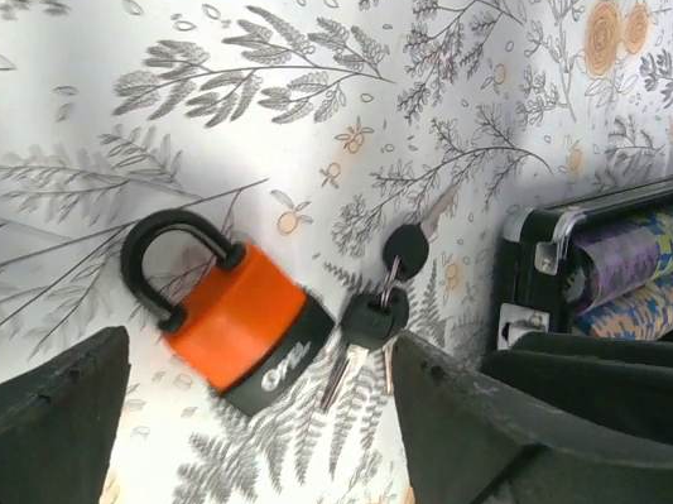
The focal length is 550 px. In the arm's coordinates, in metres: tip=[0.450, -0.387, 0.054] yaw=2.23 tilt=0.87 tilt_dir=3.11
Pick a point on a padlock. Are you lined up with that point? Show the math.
Padlock: at (248, 327)
Where the gripper would land if it went straight down: (218, 320)
Gap right in the image: about 0.009 m
Gap up in the image: about -0.003 m
Image right, in the arm's axes = (cos(yaw), sin(yaw)) = (cos(2.23), sin(2.23)) = (-0.612, 0.790)
Image up, in the arm's axes = (-sin(yaw), cos(yaw)) = (-0.790, -0.612)
Move = gap right * image right + gap up * image up = 0.009 * (-0.612, 0.790) + (-0.003) * (-0.790, -0.612) = (-0.003, 0.009) m
Goal = tip + move = (0.450, -0.387) + (-0.003, 0.009) = (0.447, -0.378) m
Distance to move = sqrt((-0.003)^2 + 0.009^2) = 0.009 m
Lined up (within 0.02 m)? 0.009 < 0.02, so yes
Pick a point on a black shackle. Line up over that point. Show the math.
Black shackle: at (173, 220)
Where the gripper would land if it went straight down: (218, 320)
Gap right in the image: about -0.007 m
Gap up in the image: about 0.030 m
Image right, in the arm's axes = (cos(yaw), sin(yaw)) = (cos(2.23), sin(2.23)) = (-0.612, 0.790)
Image up, in the arm's axes = (-sin(yaw), cos(yaw)) = (-0.790, -0.612)
Move = gap right * image right + gap up * image up = -0.007 * (-0.612, 0.790) + 0.030 * (-0.790, -0.612) = (-0.019, -0.024) m
Goal = tip + move = (0.450, -0.387) + (-0.019, -0.024) = (0.431, -0.411) m
Distance to move = sqrt((-0.019)^2 + (-0.024)^2) = 0.031 m
Lined up already (within 0.02 m)? 0.031 >= 0.02, so no
